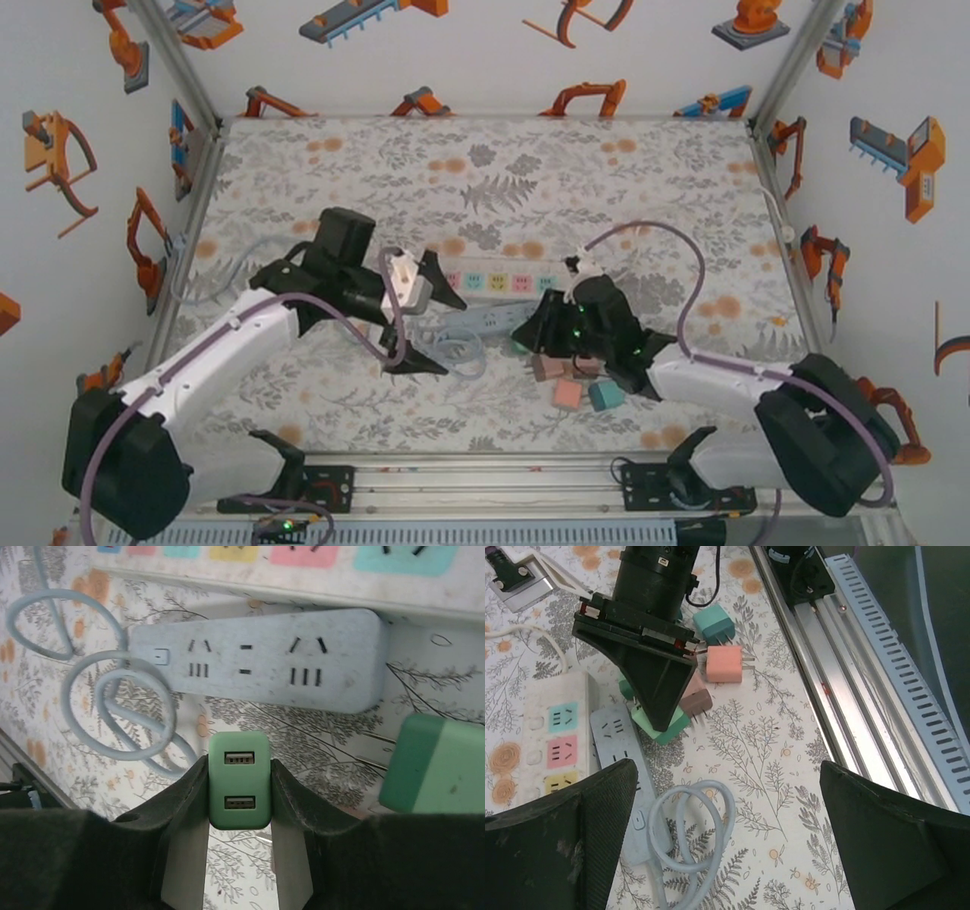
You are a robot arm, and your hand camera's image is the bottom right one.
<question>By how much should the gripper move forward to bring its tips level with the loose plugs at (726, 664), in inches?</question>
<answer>7.9 inches</answer>
